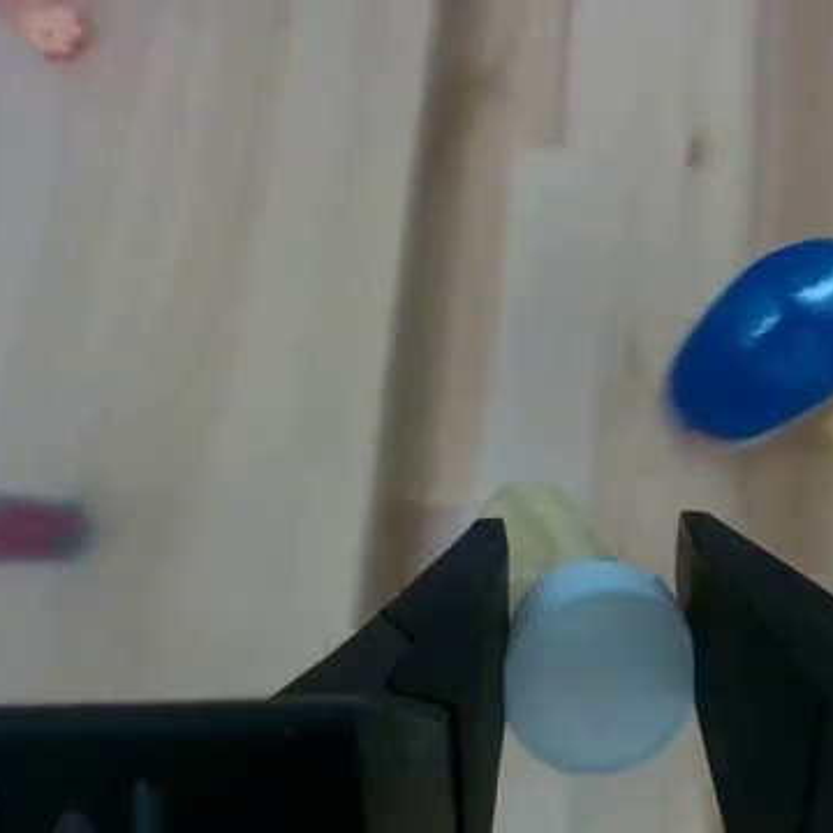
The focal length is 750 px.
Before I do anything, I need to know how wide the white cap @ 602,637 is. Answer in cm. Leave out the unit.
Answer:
2.3
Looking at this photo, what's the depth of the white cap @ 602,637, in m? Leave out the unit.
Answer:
0.093
